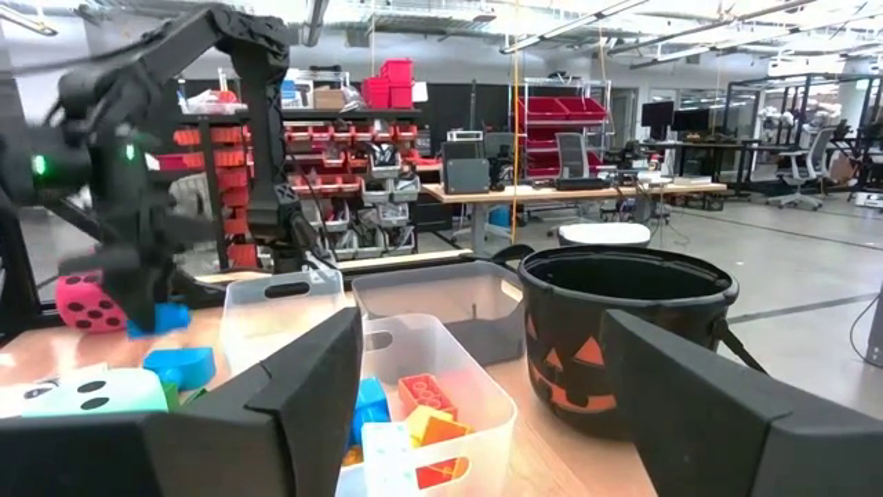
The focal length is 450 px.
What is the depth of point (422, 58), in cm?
470.2
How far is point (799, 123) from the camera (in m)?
4.85
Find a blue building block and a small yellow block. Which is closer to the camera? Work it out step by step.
Blue building block: at (182, 366), depth ≈ 45.2 cm
Small yellow block: at (418, 418), depth ≈ 32.9 cm
Compare the depths: 32.9 < 45.2
Answer: small yellow block
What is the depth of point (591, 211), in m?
4.48
